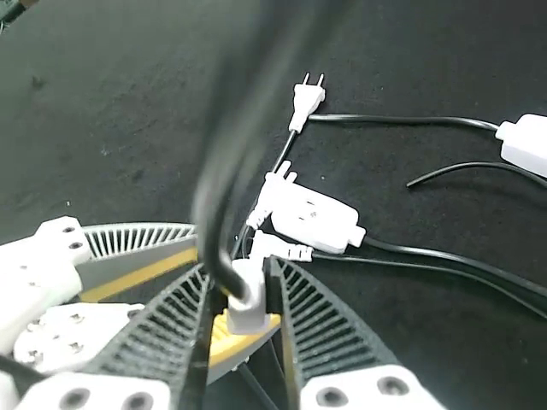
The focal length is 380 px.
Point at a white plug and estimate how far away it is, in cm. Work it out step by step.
Location: (525, 137)
Opposite edges: (521, 117), (521, 167)
Size in the image = 167 - 117 = 50 px
Real size: about 3.0 cm
Depth = focal length * real size / size in the image = 380 * 3.0 / 50 = 22.8 cm
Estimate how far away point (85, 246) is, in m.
0.175
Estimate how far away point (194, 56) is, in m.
0.346
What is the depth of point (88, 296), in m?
0.180
